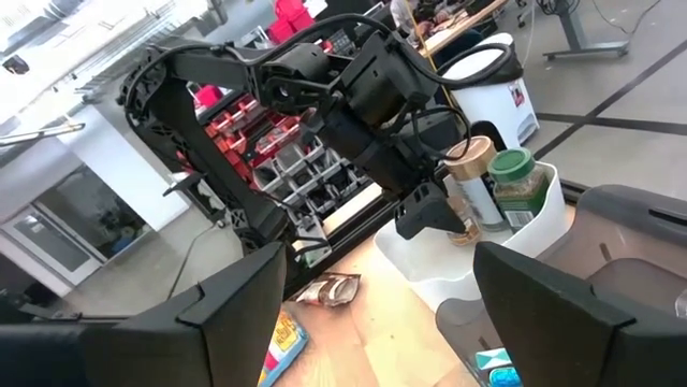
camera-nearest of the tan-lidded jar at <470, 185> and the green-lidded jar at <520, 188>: The green-lidded jar.
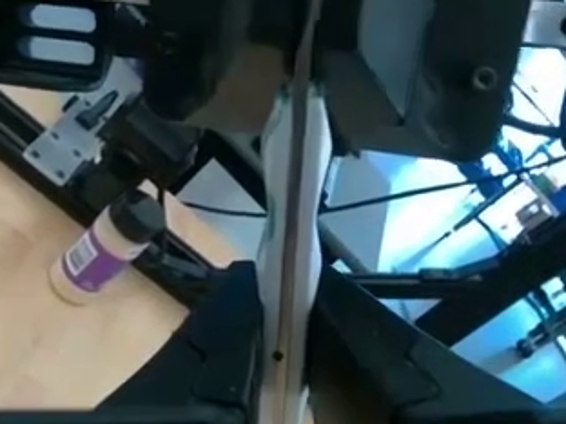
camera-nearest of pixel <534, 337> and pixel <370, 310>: Pixel <370, 310>.
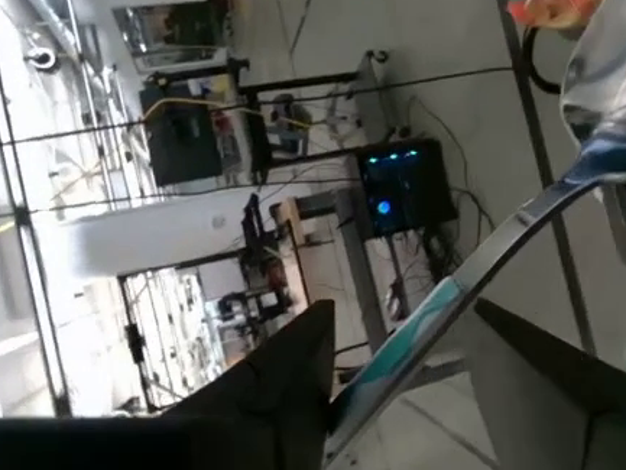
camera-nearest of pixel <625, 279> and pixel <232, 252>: Pixel <625, 279>.
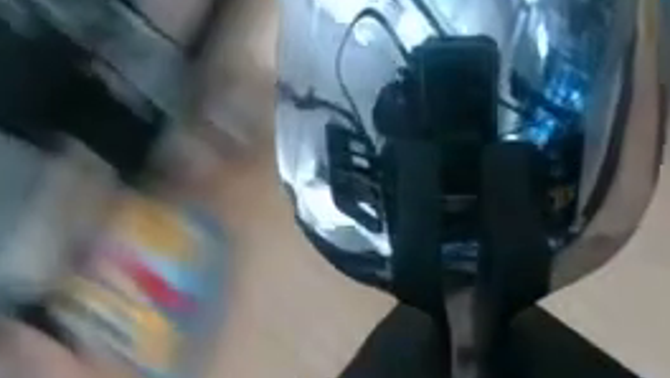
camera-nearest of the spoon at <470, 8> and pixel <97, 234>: The spoon at <470, 8>.
